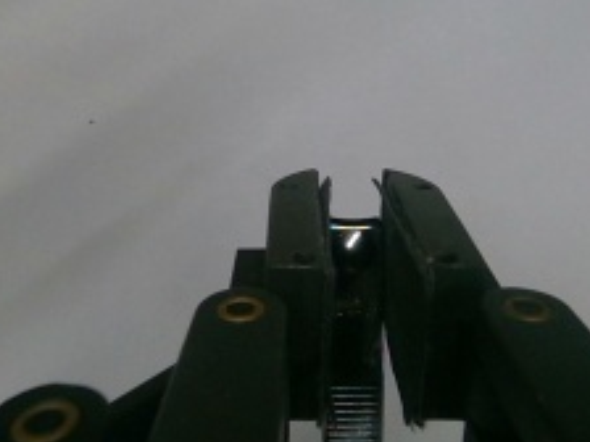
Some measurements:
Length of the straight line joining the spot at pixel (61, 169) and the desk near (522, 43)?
It comes to 152 millimeters.
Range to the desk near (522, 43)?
About 189 millimeters.
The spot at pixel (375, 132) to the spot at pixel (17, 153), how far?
Around 105 millimeters, point to point.
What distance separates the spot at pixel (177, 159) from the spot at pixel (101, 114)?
The distance is about 28 millimeters.
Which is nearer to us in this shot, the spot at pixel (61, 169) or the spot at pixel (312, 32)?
The spot at pixel (61, 169) is closer to the camera.
